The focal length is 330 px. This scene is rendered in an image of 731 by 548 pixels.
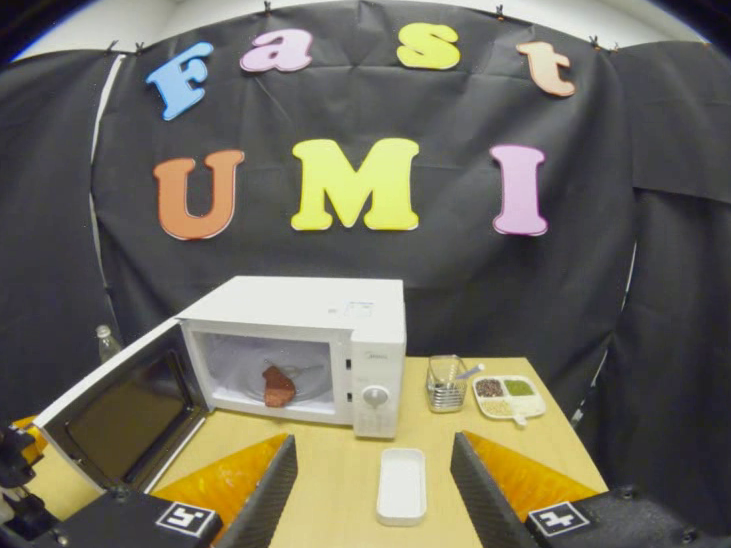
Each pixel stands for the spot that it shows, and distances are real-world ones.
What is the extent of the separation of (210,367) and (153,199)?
0.71 metres

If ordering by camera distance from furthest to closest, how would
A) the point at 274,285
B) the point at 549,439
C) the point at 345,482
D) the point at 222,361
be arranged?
the point at 274,285 → the point at 222,361 → the point at 549,439 → the point at 345,482

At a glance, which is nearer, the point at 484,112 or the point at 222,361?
the point at 222,361

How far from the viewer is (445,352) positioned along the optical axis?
3.124 feet

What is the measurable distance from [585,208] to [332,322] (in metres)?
0.85

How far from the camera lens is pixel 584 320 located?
87.3 cm

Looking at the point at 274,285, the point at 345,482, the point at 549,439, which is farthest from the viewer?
the point at 274,285

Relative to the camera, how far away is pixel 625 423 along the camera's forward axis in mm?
677

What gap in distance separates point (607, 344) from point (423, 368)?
72.8cm

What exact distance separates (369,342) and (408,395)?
0.30 m

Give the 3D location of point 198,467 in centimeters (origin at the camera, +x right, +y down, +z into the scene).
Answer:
(-29.7, 37.0, 40.4)

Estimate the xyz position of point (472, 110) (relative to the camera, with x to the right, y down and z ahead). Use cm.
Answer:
(31.1, -56.4, 80.0)

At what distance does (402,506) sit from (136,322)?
3.657 ft

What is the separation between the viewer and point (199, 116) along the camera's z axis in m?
0.81

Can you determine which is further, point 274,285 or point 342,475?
point 274,285

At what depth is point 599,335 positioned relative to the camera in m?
0.87

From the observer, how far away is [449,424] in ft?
1.82

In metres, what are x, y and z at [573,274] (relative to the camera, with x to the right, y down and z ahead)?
(0.645, -0.021, 0.849)

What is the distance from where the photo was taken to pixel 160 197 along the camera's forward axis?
0.87 meters

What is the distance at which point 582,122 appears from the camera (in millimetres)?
734

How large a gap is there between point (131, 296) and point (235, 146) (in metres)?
0.69

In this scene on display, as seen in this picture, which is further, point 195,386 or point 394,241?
point 394,241

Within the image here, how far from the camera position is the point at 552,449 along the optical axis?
0.44 metres
